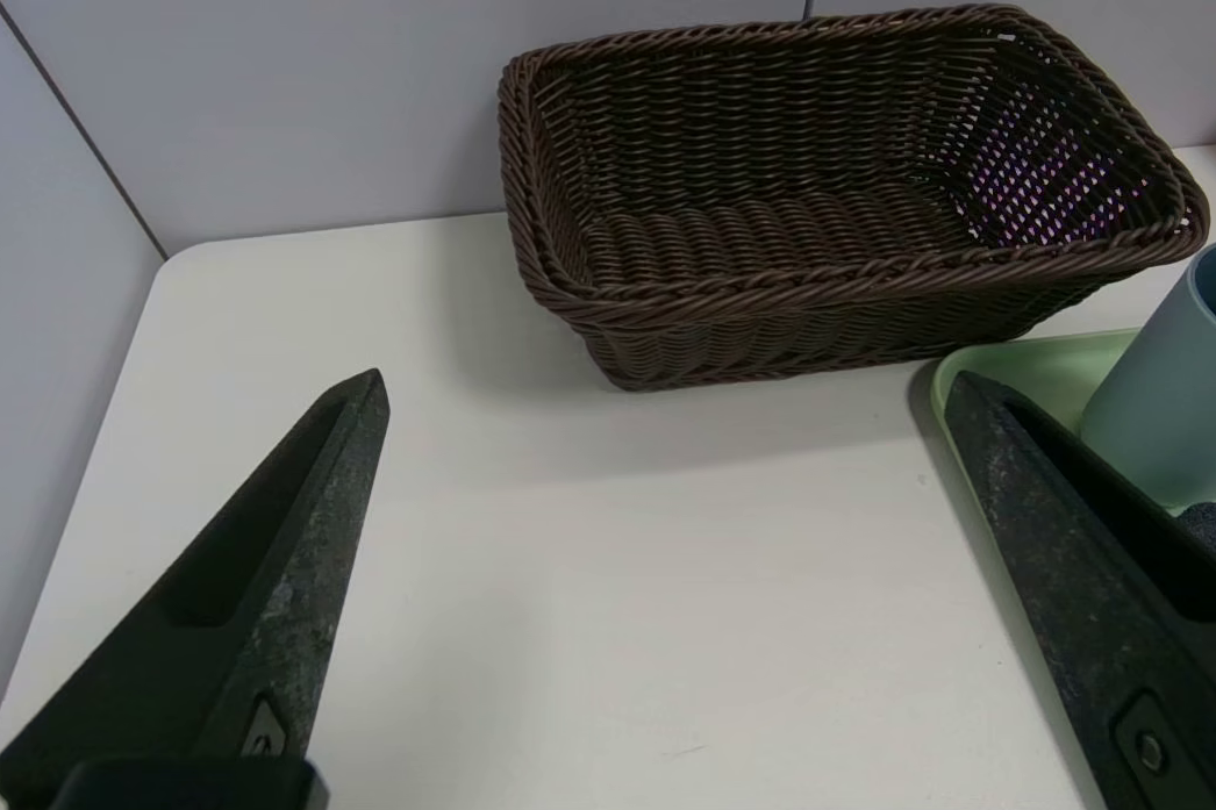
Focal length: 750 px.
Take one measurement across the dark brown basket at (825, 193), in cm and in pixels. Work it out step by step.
Actual size ≈ 29.7 cm
Opposite edges: (509, 224), (1176, 159)
Size in the image = √((1176 − 509)² + (224 − 159)²) = 670 px
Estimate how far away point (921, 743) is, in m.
0.283
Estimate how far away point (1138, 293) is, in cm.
41.4
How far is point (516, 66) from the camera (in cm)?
38.8
